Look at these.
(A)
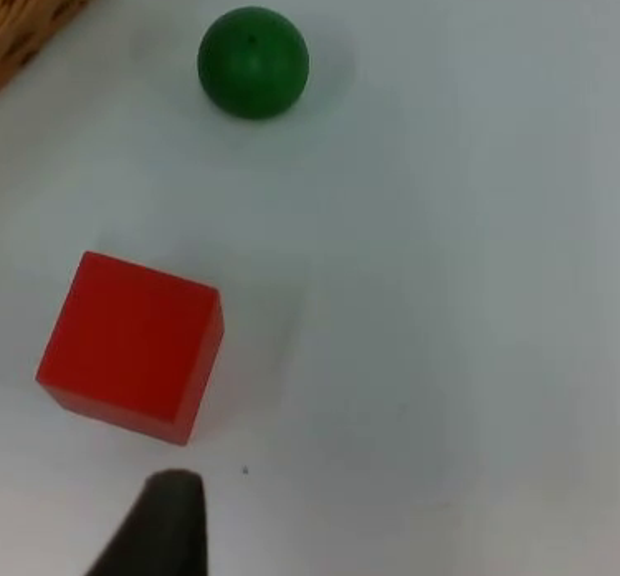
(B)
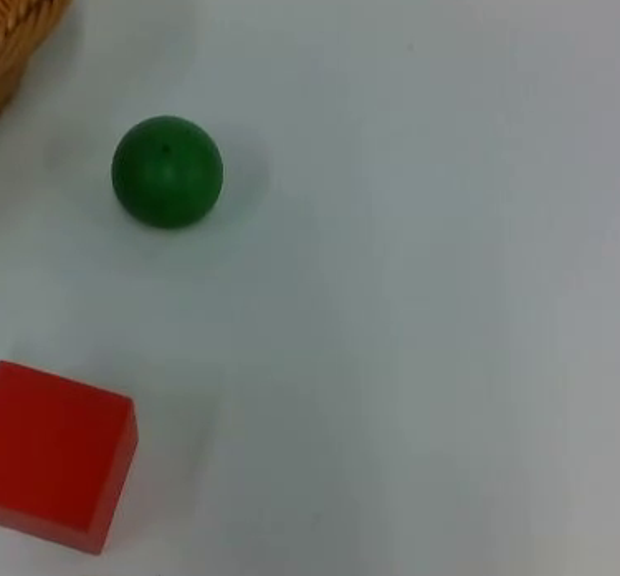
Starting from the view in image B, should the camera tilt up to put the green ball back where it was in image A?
No.
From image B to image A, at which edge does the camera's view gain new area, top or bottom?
Bottom.
